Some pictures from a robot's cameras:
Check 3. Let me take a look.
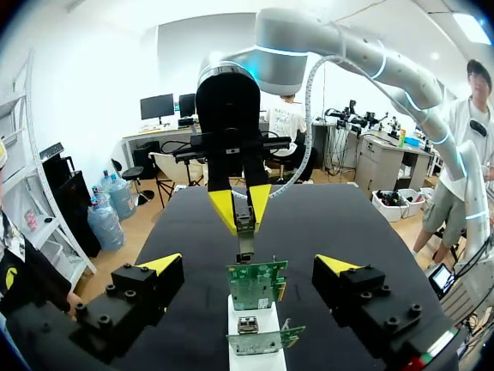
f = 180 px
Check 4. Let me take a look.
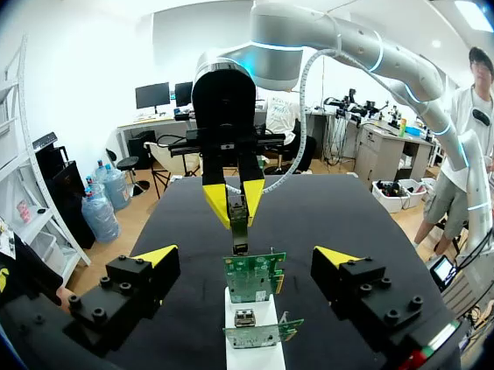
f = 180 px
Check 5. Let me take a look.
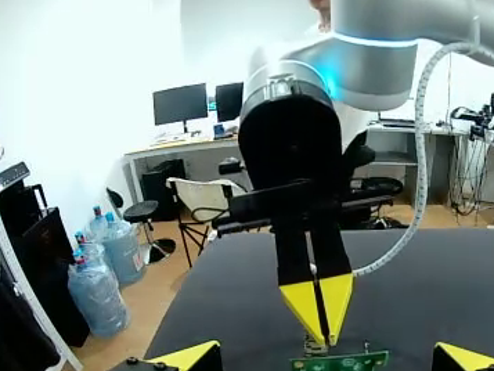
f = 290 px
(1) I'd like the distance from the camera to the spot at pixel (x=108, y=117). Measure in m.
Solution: 2.32
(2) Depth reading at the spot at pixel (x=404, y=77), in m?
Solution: 0.24
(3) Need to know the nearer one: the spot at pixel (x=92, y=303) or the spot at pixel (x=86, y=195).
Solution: spot at pixel (x=92, y=303)
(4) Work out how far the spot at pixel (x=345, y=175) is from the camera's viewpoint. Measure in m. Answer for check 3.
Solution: 2.24
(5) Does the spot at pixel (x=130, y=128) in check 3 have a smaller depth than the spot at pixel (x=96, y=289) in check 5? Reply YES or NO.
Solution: NO
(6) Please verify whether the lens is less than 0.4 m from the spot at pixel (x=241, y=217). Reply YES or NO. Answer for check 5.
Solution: YES
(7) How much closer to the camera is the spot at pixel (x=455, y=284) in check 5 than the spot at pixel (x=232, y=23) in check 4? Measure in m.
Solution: 1.57
